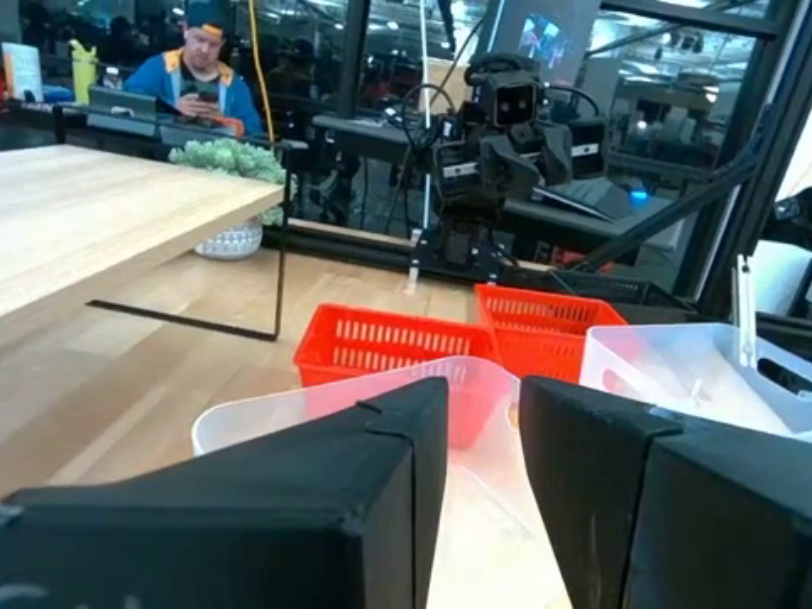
Camera view: the red basket at [359, 340] left or right of the gripper? Tell me briefly. Answer: Looks like left.
